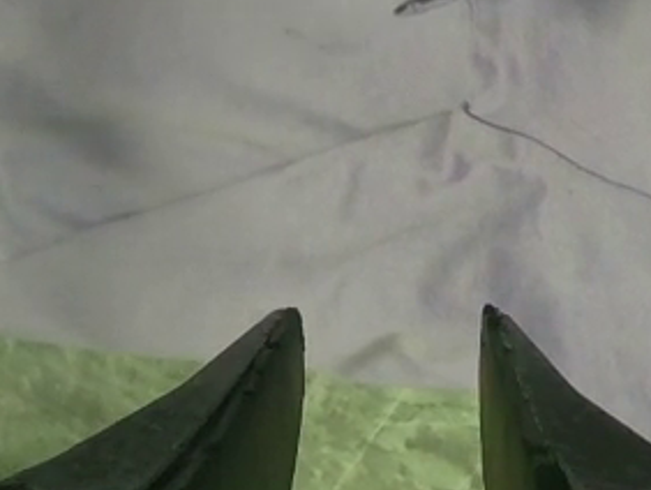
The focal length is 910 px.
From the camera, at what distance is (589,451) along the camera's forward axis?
0.281 ft

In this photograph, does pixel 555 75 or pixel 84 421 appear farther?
pixel 84 421

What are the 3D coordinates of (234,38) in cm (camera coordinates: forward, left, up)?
(31.1, 3.1, 7.0)

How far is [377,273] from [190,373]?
132 millimetres

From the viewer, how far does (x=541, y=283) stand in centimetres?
25.0

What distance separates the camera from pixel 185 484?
0.271ft

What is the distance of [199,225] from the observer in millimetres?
355

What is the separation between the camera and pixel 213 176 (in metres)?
0.341

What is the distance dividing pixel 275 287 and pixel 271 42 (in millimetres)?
88

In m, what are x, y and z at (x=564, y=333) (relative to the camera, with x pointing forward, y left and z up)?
(0.249, -0.067, -0.025)

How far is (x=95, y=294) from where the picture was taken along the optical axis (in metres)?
0.429

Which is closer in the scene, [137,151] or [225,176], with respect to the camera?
[225,176]

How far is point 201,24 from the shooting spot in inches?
12.65

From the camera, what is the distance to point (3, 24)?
0.416 m

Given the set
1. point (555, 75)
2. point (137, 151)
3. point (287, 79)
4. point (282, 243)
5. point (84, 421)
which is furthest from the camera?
point (84, 421)

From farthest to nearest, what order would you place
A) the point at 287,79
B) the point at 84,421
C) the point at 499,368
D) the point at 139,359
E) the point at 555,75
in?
the point at 84,421
the point at 139,359
the point at 287,79
the point at 555,75
the point at 499,368

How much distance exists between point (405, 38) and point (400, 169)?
4.0cm

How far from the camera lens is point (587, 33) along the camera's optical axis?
0.215 metres

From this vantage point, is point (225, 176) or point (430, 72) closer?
point (430, 72)

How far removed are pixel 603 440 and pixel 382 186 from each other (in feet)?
0.647

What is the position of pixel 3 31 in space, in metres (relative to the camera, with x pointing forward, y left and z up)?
(0.418, 0.143, 0.096)

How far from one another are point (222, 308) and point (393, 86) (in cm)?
13.2

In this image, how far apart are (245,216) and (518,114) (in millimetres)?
126
